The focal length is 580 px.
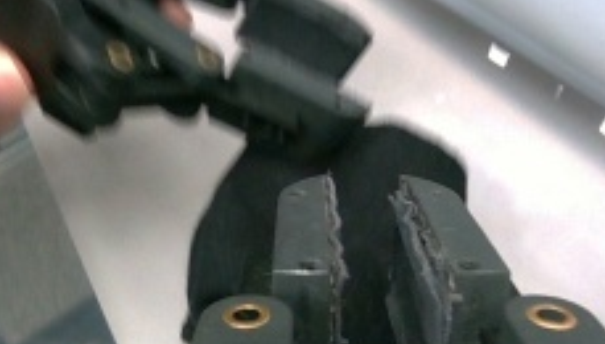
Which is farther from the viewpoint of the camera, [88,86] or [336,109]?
[336,109]

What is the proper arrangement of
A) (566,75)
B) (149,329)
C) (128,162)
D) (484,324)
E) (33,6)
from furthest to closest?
(128,162) > (566,75) > (149,329) > (33,6) > (484,324)

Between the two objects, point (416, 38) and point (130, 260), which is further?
point (416, 38)

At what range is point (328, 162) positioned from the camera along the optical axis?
0.162 m

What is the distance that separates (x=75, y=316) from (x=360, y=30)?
0.134 m

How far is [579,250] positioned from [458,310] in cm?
11.6

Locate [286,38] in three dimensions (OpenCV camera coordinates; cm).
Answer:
(-0.5, -4.3, 18.8)

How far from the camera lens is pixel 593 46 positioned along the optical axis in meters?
0.188

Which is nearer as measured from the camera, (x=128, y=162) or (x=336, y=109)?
(x=336, y=109)

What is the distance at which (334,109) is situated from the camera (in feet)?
0.488

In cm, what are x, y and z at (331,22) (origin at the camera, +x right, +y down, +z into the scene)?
(0.9, -4.7, 18.2)

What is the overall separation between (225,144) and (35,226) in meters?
0.079

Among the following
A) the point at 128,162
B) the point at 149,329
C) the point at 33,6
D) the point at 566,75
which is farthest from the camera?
the point at 128,162

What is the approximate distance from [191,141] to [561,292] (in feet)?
0.475

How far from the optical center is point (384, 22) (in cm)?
24.8

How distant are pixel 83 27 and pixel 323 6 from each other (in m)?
0.081

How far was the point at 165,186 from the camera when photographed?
0.720 ft

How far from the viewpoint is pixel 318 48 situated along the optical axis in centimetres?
18.8

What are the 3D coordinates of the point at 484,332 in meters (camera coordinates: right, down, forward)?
(0.023, 0.020, 0.071)

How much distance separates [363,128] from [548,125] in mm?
78

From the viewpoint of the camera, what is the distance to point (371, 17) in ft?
0.830

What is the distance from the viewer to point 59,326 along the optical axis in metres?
0.192

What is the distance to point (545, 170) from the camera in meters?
0.187
